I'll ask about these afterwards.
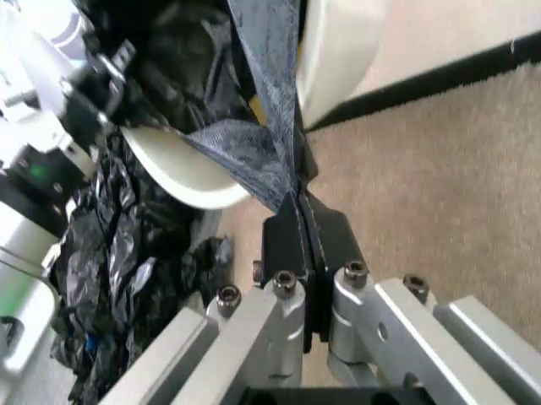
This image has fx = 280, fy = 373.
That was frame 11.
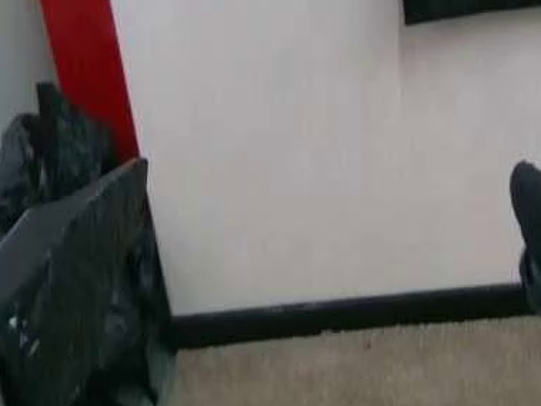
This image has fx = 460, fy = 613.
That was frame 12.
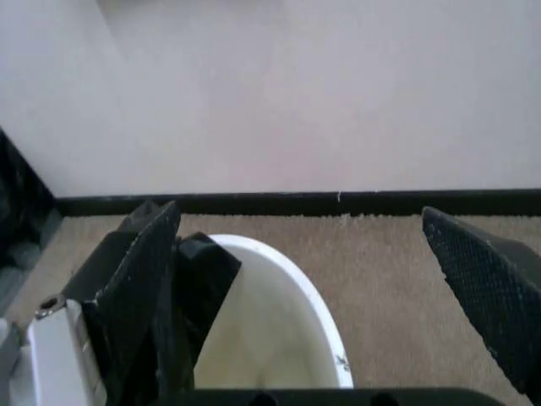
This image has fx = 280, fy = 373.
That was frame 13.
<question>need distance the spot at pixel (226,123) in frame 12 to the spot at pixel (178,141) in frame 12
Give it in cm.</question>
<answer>7.4 centimeters.</answer>
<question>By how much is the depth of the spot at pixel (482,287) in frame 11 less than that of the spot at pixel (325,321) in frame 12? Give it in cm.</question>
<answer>37.1 centimeters.</answer>
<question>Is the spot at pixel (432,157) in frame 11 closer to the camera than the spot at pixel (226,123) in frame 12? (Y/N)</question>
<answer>Y.</answer>
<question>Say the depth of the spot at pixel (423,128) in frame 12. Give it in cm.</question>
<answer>67.4 centimeters.</answer>
